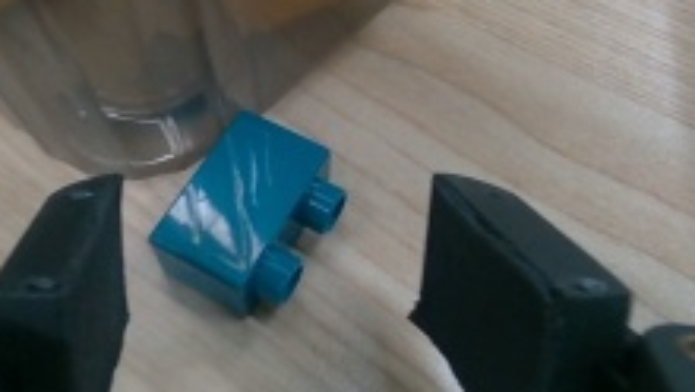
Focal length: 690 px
From this vantage point, how far off is the dark teal brick at (241, 213)? Use a full sentence. Answer: In camera coordinates, the dark teal brick at (241, 213) has a depth of 4.7 inches.
Can you tell me which is farther away, the spot at (601, 17) or the spot at (636, 295)? Use a full sentence. Answer: Measured from the camera, the farther of the spot at (601, 17) and the spot at (636, 295) is the spot at (601, 17).
Of the spot at (428, 343) and the spot at (71, 365), is the latter farther from the camera? Reply YES or NO. Answer: NO
Which is further off, the spot at (131, 207) or the spot at (551, 295)? Use a full sentence. Answer: Out of the spot at (131, 207) and the spot at (551, 295), the one further from the camera is the spot at (131, 207).
How far would I have to move to get from the tabletop at (529, 124) to the dark teal brick at (241, 213) in a straight line? Use a full sentence. Answer: The segment joining the tabletop at (529, 124) and the dark teal brick at (241, 213) has a length of 2.5 inches.
Please verify whether the lens is less than 8 inches from the tabletop at (529, 124). Reply YES or NO. Answer: YES
